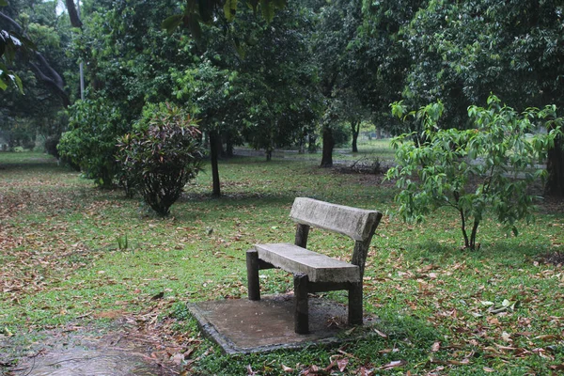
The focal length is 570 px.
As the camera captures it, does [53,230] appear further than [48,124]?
No

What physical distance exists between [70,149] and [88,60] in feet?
8.51

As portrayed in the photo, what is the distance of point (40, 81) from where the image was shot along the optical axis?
2819 cm

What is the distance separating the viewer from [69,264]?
793 centimetres

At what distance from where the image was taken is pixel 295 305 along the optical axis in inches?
171

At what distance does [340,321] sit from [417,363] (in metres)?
0.95

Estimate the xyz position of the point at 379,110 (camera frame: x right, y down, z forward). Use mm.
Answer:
(3280, -2614, 19328)

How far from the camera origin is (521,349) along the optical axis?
4137 millimetres

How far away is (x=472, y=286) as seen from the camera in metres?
6.07

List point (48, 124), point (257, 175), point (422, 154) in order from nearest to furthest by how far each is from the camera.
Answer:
point (422, 154) → point (257, 175) → point (48, 124)

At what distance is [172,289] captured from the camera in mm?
6324

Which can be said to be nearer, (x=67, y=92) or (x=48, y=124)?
(x=67, y=92)

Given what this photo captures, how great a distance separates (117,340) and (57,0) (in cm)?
2744

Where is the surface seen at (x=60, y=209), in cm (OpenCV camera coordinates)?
(-533, 51, 1380)

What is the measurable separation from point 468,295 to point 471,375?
2.10 metres

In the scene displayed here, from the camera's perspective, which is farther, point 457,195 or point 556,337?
point 457,195

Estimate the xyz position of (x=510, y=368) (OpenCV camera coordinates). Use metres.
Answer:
(1.52, 1.20, 3.81)

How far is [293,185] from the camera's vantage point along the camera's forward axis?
19.3 meters

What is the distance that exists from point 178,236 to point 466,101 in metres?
8.06

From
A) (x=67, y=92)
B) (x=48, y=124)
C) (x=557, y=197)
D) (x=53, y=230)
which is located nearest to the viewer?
(x=53, y=230)

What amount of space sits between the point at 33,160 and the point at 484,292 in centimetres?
3744

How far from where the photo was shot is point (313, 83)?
50.3ft

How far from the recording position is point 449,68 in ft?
42.3
